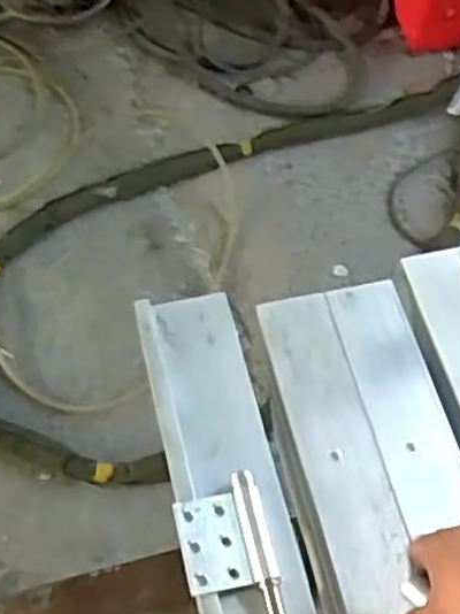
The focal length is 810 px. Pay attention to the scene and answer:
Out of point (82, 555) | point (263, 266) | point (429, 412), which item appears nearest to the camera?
point (429, 412)

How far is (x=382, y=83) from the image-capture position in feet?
5.996

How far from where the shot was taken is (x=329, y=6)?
6.476 ft

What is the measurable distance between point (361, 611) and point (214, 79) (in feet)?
4.349

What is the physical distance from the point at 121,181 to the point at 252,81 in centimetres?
40.5

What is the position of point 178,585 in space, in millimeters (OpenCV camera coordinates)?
(-48, 262, 741)

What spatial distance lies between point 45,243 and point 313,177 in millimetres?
547

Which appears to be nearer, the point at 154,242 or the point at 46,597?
the point at 46,597

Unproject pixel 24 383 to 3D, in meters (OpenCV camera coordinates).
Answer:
(-0.344, 0.130, 1.349)

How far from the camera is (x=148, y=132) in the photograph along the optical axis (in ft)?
5.463

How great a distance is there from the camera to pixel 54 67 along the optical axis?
1729 millimetres

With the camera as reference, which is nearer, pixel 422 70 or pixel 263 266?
pixel 263 266

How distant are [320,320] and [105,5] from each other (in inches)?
50.96

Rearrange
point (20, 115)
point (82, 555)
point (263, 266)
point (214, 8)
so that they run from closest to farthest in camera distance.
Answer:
point (82, 555) → point (263, 266) → point (20, 115) → point (214, 8)

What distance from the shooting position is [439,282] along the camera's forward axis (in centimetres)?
81.2

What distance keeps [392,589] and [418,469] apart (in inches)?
4.43

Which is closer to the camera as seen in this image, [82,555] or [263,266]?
[82,555]

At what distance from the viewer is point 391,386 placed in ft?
2.429

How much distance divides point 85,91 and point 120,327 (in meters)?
0.571

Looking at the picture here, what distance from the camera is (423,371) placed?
0.751m

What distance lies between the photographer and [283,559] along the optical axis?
649mm

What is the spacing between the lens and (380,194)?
160.8 centimetres

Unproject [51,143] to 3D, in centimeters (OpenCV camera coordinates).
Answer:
(-35.5, -32.3, 163.0)
